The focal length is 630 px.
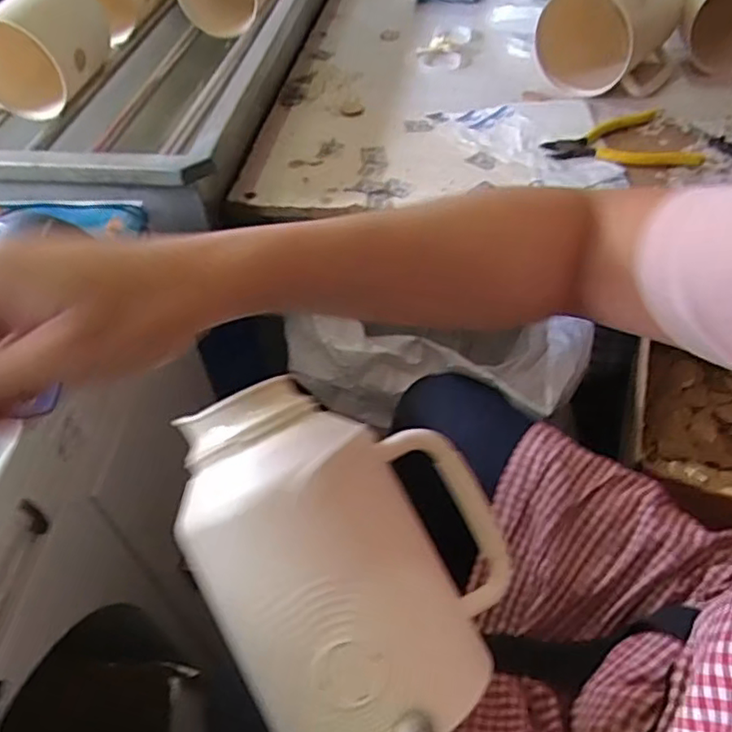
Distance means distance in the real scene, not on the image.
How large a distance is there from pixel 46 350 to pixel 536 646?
0.467 m

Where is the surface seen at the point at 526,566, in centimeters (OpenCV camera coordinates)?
(14.2, 17.7, 55.3)

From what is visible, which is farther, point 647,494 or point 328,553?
point 647,494

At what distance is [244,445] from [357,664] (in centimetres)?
13.3

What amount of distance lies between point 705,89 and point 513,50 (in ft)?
0.942

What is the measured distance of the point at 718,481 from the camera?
76.4 centimetres

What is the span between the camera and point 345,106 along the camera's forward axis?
87.3 cm

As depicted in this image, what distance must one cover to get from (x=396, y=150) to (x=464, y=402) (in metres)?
0.338

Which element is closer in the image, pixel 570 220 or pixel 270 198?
pixel 570 220

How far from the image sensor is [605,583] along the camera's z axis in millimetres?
529

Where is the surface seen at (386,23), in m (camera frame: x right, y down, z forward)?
(0.035, -0.577, 1.053)

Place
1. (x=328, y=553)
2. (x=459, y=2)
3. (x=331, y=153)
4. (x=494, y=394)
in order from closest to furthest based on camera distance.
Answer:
1. (x=328, y=553)
2. (x=494, y=394)
3. (x=331, y=153)
4. (x=459, y=2)

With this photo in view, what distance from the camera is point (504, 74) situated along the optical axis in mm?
929

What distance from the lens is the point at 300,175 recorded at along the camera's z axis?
0.759 meters

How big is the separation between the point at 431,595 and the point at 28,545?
29.6 centimetres

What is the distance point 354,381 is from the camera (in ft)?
2.680

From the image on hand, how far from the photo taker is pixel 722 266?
0.288 meters

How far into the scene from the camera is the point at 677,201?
319 millimetres

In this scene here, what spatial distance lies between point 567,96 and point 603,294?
2.027ft

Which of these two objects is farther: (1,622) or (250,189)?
(250,189)

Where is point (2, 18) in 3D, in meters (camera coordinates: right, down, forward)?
(-0.468, -0.447, 0.803)

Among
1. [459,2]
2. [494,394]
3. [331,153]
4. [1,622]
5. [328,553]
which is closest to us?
[328,553]

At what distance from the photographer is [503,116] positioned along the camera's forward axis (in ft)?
2.678
